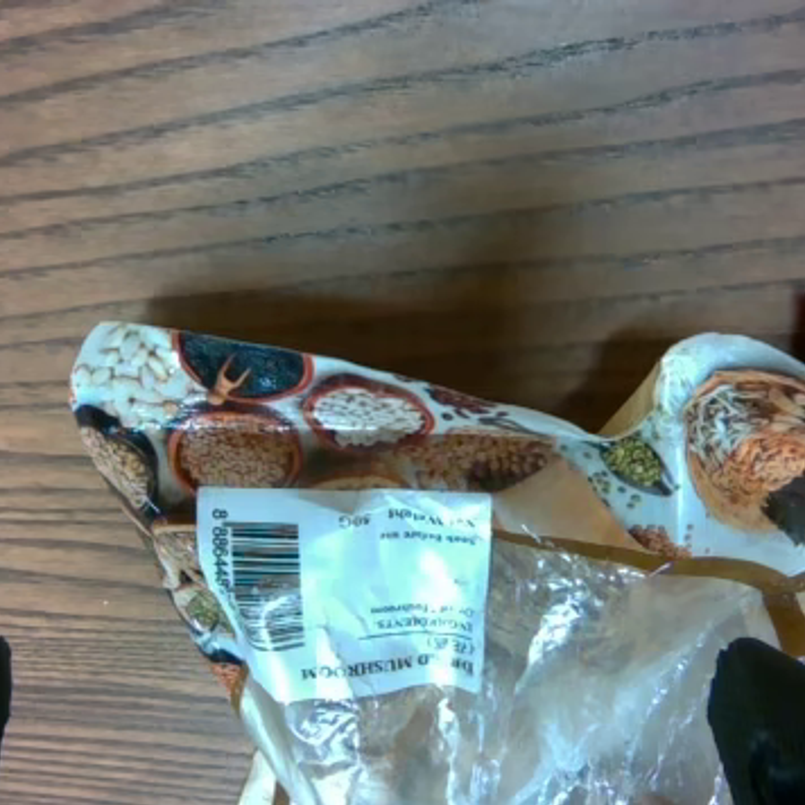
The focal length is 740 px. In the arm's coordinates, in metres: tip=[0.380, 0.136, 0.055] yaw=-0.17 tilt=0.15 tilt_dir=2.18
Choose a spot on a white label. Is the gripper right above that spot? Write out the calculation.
White label: at (324, 591)
Going straight down, the gripper lands at: (380, 566)
Gap right in the picture ≈ -0.009 m
Gap up in the picture ≈ -0.006 m
Picture right, in the arm's axes = (cos(yaw), sin(yaw)) = (cos(-0.17), sin(-0.17)) = (0.986, -0.169)
Picture up, in the arm's axes = (-sin(yaw), cos(yaw)) = (0.169, 0.986)
Move = gap right × picture right + gap up × picture up = -0.009 × (0.986, -0.169) + (-0.006) × (0.169, 0.986) = (-0.010, -0.004) m
Target = tip + move = (0.380, 0.136) + (-0.010, -0.004) = (0.370, 0.132) m
Distance to move = √((-0.010)² + (-0.004)²) = 0.011 m
Lined up (within 0.02 m)? 0.011 < 0.02, so yes
